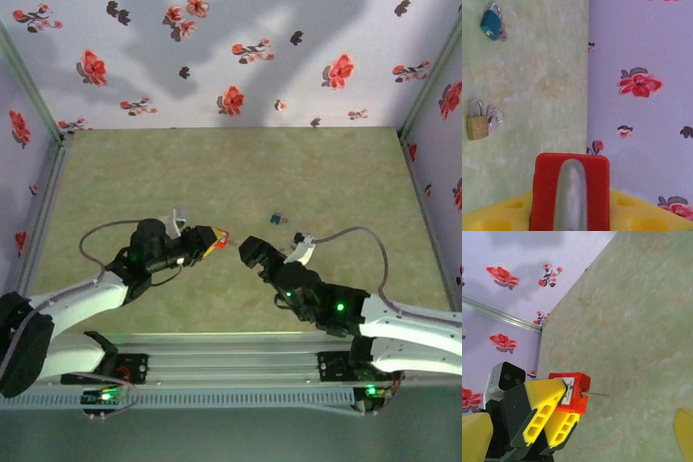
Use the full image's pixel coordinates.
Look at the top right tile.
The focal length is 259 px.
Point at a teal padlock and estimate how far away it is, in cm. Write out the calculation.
Pixel: (491, 24)
Edges: (491, 4), (491, 39)
Size in pixels = 39 - 4 = 35 px
Actual size ~ 4.2 cm
Depth = focal length * actual size / size in pixels = 259 * 4.2 / 35 = 31.1 cm
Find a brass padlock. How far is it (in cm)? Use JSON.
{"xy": [477, 126], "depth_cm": 27.3}
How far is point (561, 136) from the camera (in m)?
0.530
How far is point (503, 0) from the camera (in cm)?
33.4
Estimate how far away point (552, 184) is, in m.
0.068
